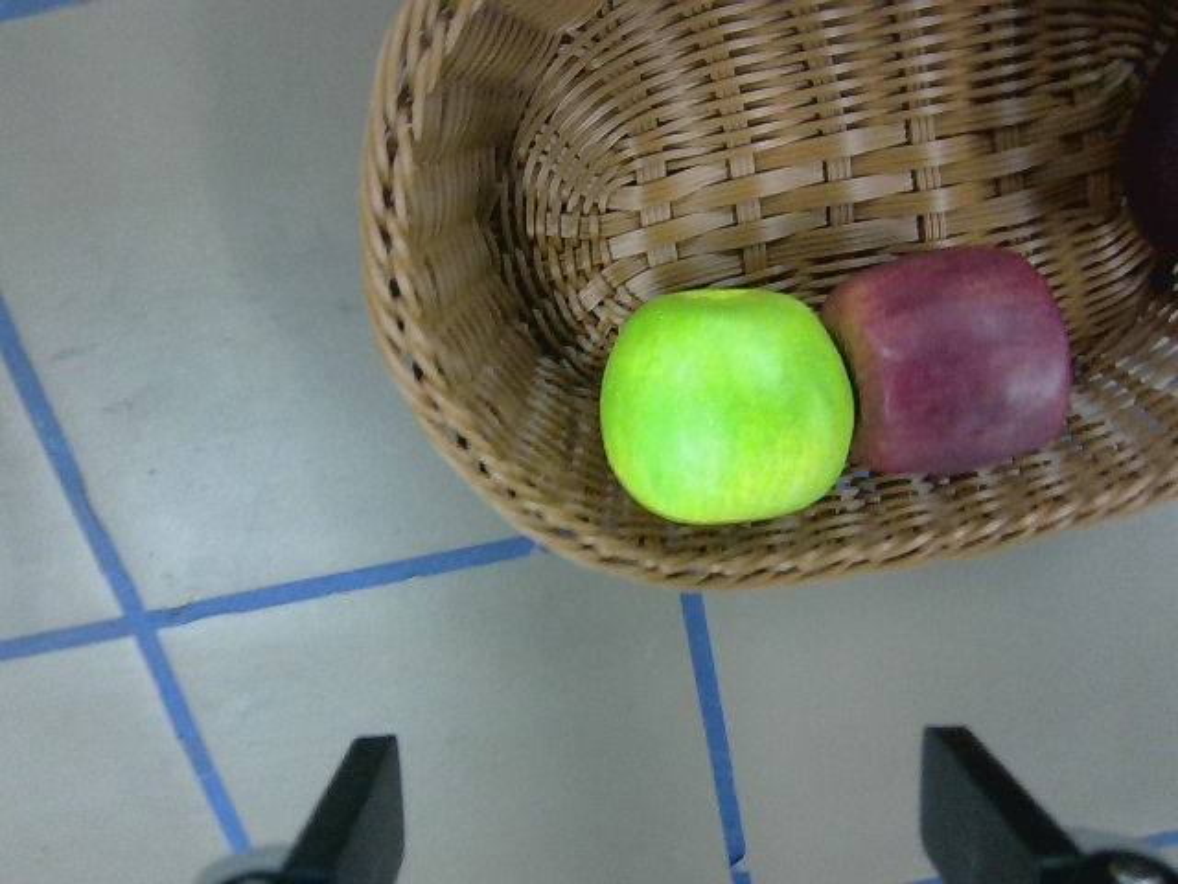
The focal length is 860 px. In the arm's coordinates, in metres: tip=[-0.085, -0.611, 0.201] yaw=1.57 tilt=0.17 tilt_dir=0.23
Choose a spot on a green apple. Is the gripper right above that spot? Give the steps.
Green apple: pixel (726, 406)
Going straight down, the gripper lands at: (609, 489)
Offset right in the picture ≈ 0.032 m
Offset up in the picture ≈ 0.040 m
Picture right, in the arm's axes = (cos(yaw), sin(yaw)) = (cos(1.57), sin(1.57)) = (0.001, 1.000)
Picture up, in the arm's axes = (-sin(yaw), cos(yaw)) = (-1.000, 0.001)
Move = offset right · picture right + offset up · picture up = 0.032 · (0.001, 1.000) + 0.040 · (-1.000, 0.001) = (-0.040, 0.032) m
Goal = tip + move = (-0.085, -0.611) + (-0.040, 0.032) = (-0.125, -0.579) m
Length of the move = √((-0.040)² + 0.032²) = 0.051 m
Lined up (within 0.02 m)? 0.051 ≥ 0.02, so no
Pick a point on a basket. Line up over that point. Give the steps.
Basket: pixel (444, 367)
Going straight down, the gripper lands at: (609, 489)
Offset right in the picture ≈ -0.053 m
Offset up in the picture ≈ 0.049 m
Picture right, in the arm's axes = (cos(yaw), sin(yaw)) = (cos(1.57), sin(1.57)) = (0.001, 1.000)
Picture up, in the arm's axes = (-sin(yaw), cos(yaw)) = (-1.000, 0.001)
Move = offset right · picture right + offset up · picture up = -0.053 · (0.001, 1.000) + 0.049 · (-1.000, 0.001) = (-0.049, -0.053) m
Goal = tip + move = (-0.085, -0.611) + (-0.049, -0.053) = (-0.134, -0.664) m
Length of the move = √((-0.049)² + (-0.053)²) = 0.072 m
Already lined up (within 0.02 m)? 0.072 ≥ 0.02, so no
